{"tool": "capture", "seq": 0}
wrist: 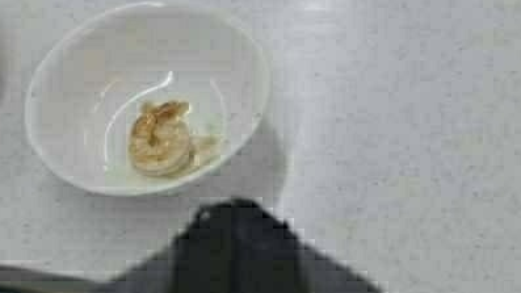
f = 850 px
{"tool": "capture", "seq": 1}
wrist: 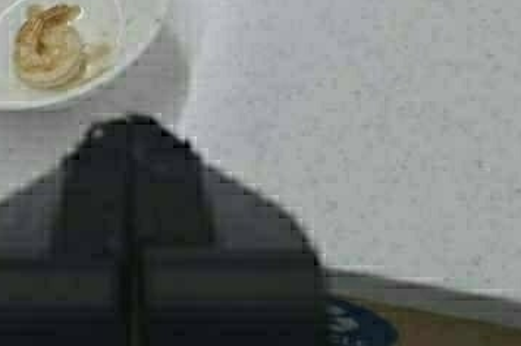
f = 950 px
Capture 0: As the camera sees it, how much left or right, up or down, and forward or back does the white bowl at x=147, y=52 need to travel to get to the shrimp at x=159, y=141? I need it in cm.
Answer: Right: 1.1 cm; down: 5.6 cm; back: 3.3 cm.
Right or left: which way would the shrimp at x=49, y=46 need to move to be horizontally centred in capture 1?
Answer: Right.
